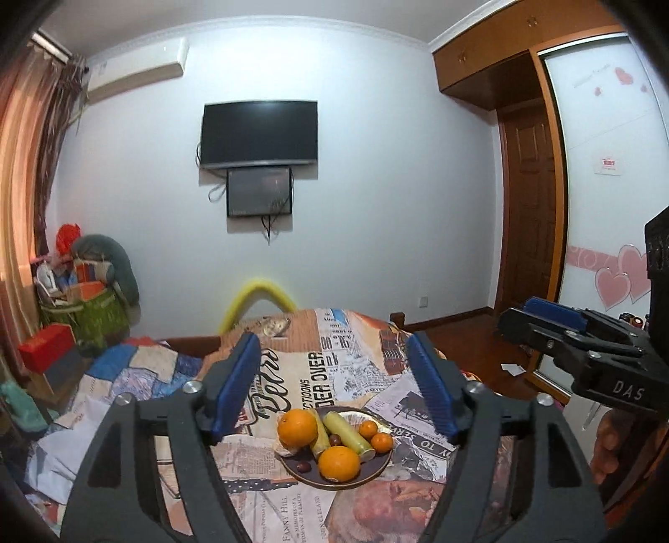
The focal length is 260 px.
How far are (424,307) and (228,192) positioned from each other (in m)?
1.707

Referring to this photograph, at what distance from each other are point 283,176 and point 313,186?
219 millimetres

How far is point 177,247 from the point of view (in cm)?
141.2

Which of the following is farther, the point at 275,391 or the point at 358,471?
the point at 275,391

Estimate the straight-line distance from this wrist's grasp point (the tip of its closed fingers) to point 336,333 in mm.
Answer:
705

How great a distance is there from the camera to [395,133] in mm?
1651

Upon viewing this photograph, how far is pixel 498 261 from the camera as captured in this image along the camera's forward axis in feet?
6.925

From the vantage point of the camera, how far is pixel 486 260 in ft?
7.069

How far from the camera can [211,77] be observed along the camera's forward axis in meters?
1.217

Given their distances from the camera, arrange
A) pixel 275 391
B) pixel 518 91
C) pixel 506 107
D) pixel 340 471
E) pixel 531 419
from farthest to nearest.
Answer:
1. pixel 506 107
2. pixel 518 91
3. pixel 275 391
4. pixel 340 471
5. pixel 531 419

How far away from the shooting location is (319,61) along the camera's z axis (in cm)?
138.1

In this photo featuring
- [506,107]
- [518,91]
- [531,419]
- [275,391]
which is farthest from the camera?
[506,107]

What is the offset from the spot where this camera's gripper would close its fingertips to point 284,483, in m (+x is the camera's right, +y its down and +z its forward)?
(-0.077, 0.292, 0.153)

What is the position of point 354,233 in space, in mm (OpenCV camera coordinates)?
(130, -244, 1726)

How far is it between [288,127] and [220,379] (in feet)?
5.299

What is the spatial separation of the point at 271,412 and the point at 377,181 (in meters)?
1.593

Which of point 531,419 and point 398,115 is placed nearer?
point 531,419

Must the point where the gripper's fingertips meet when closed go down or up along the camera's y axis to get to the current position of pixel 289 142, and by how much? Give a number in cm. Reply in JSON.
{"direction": "up", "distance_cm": 80.9}

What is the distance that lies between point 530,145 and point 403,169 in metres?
1.219

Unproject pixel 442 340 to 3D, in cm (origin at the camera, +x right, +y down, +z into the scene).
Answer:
(85.8, 57.2, 188.1)

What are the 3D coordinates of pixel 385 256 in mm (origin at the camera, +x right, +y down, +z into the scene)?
(358, -91, 1829)

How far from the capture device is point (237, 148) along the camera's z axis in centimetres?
133.4

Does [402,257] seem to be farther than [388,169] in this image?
Yes

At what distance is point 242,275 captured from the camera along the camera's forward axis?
157.4 cm

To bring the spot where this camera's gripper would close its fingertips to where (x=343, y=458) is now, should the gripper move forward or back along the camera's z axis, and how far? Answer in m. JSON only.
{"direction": "forward", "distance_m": 0.169}

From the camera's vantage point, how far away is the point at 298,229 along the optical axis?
5.304 feet

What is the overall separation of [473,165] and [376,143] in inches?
38.35
